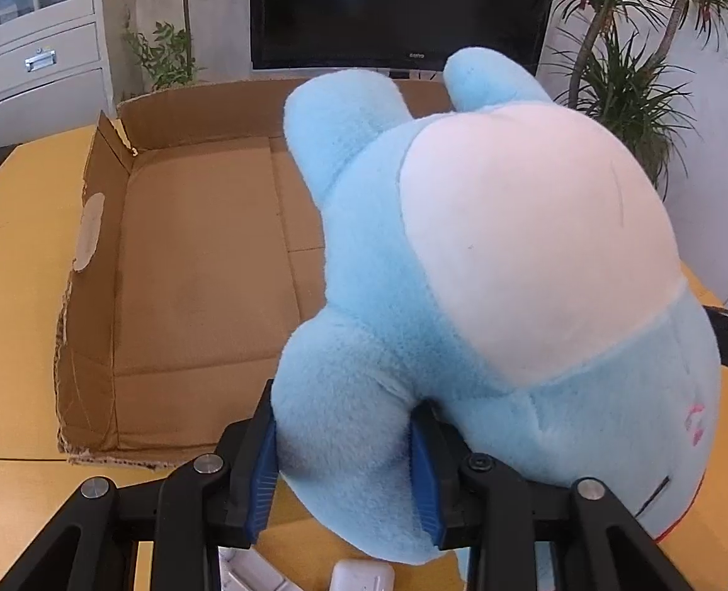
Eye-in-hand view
Which is the more faraway one, pixel [593, 62] or pixel [466, 339]?
Pixel [593, 62].
what is distance of pixel [409, 241] to the camera
No need to be exact.
9 cm.
Range to pixel [574, 281]? No need to be exact.
8 cm.
What's the z-distance of pixel [541, 364] from the camera? No need to be exact.
9 cm.
Tell me the distance from the viewpoint to pixel [539, 260]. No need to be exact.
8 cm.
What's the range from the camera to pixel [585, 394]? No need to be exact.
8 cm.
How far is pixel [409, 241] located from pixel [574, 281]? No need to be exact.
4 cm.
